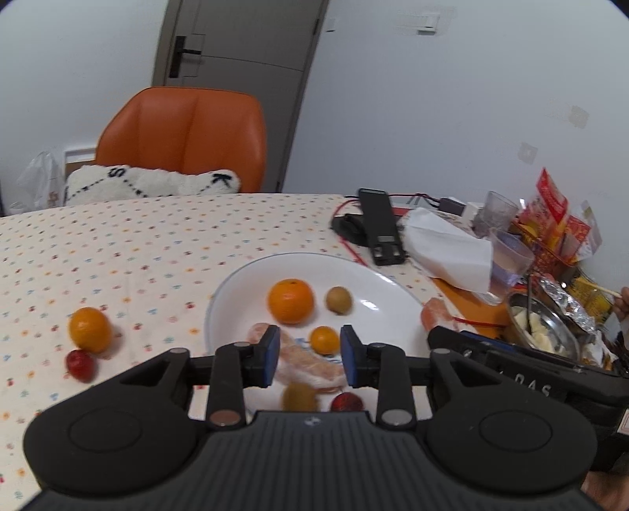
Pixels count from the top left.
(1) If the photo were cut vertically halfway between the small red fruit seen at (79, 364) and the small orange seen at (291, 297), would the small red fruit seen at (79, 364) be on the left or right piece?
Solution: Left
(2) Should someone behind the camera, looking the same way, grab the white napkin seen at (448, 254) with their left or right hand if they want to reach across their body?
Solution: Left
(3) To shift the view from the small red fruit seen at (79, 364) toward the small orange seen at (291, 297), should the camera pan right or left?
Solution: Right
